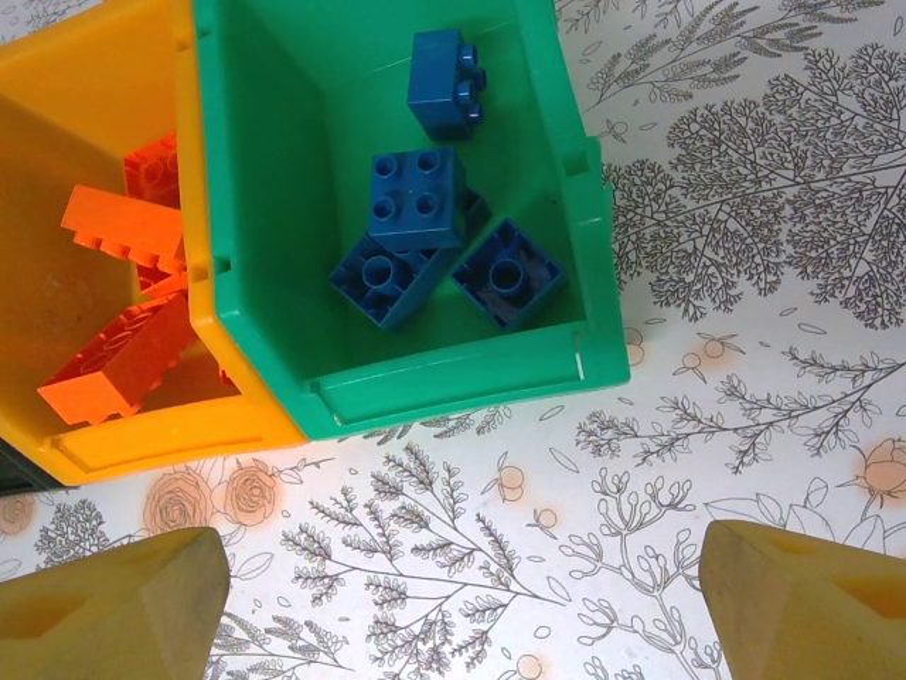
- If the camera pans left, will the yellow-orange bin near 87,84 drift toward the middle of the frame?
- yes
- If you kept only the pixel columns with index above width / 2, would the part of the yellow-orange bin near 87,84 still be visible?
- no
